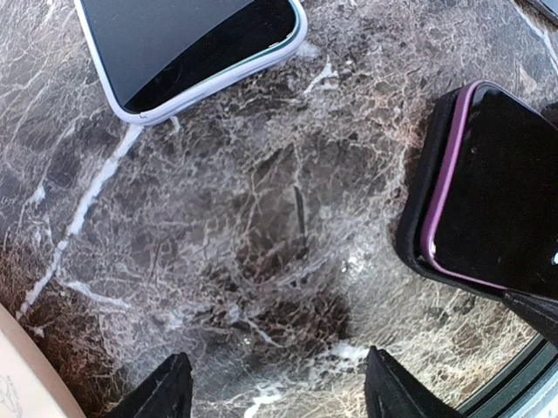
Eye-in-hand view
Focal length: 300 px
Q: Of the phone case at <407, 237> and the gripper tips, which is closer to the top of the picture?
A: The phone case at <407, 237>
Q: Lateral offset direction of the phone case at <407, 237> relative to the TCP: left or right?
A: Right
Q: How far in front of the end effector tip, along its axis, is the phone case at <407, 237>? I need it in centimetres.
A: 2.5cm
